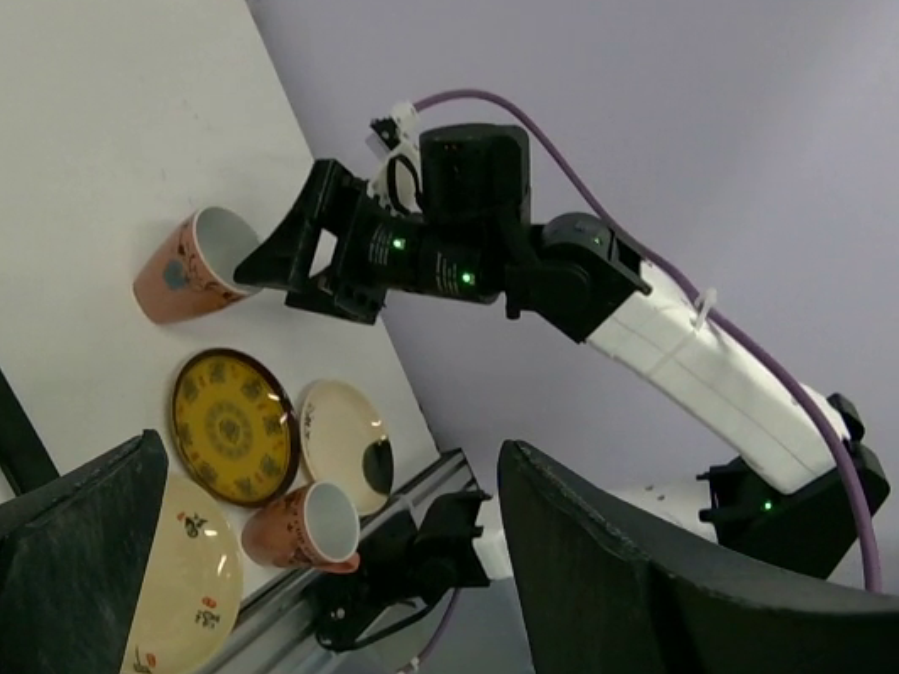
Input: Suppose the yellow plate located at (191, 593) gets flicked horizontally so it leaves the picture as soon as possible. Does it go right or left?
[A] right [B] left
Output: B
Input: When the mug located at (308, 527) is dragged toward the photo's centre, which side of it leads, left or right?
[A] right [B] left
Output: A
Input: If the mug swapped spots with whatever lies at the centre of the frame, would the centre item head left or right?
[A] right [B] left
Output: B
